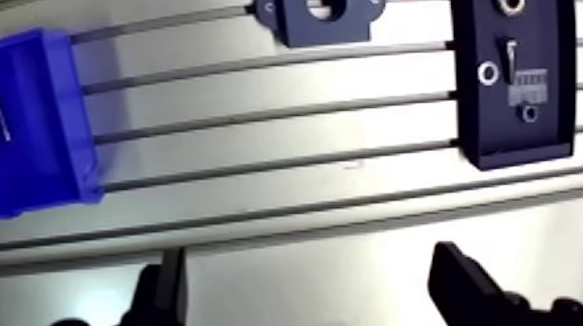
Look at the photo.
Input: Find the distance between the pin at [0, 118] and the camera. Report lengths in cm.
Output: Roughly 42.4 centimeters.
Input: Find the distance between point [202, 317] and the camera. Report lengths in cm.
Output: Roughly 52.1 centimeters.
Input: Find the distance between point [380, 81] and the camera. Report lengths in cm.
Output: Roughly 47.6 centimeters.
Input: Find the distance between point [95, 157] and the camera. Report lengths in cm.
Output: Roughly 45.5 centimeters.
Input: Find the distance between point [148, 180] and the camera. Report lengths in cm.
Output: Roughly 48.6 centimeters.
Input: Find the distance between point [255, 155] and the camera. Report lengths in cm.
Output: Roughly 48.3 centimeters.
